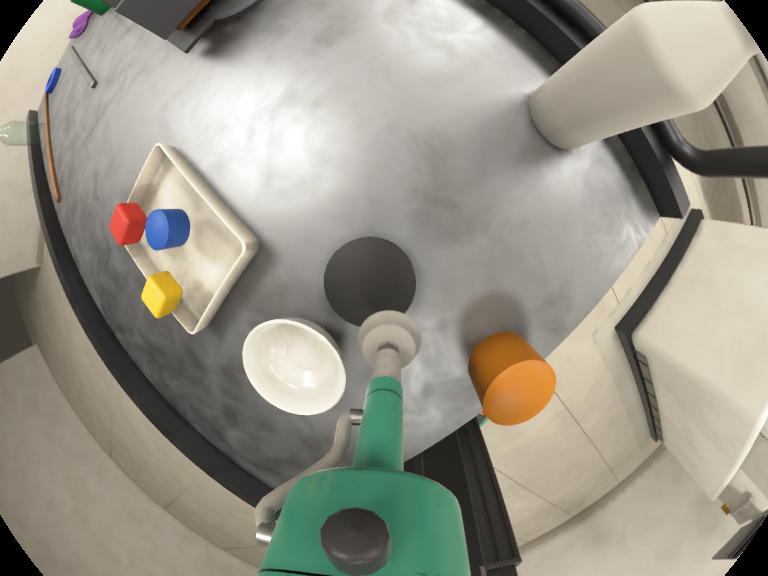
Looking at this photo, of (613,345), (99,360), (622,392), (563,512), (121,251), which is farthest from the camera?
(563,512)

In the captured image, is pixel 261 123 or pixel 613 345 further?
pixel 613 345

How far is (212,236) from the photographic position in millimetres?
234

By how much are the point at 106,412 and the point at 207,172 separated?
3693 millimetres

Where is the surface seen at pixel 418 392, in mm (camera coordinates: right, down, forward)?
(36, 110, 266)

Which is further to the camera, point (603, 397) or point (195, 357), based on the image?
point (603, 397)

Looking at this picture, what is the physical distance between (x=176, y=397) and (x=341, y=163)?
1.314 ft

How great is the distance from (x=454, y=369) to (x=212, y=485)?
9.233 ft

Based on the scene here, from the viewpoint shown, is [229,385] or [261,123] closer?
[261,123]

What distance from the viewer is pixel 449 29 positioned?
0.567 feet

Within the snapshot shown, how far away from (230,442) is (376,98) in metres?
0.473

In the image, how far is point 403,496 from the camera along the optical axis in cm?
4.7

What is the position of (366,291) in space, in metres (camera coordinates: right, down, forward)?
(-0.015, 0.003, 0.225)

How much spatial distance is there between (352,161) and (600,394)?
6.162 ft

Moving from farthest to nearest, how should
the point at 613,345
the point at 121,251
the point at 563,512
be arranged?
1. the point at 563,512
2. the point at 613,345
3. the point at 121,251

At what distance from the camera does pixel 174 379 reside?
29.0 centimetres

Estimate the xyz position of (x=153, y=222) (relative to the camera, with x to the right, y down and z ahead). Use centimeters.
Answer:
(-20.5, -5.8, 17.2)

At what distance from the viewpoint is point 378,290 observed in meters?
0.225

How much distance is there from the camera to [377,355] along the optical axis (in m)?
0.158

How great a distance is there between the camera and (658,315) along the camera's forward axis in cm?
88.3

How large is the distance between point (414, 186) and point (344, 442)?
0.649ft

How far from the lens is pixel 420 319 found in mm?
246

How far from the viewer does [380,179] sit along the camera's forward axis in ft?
0.713
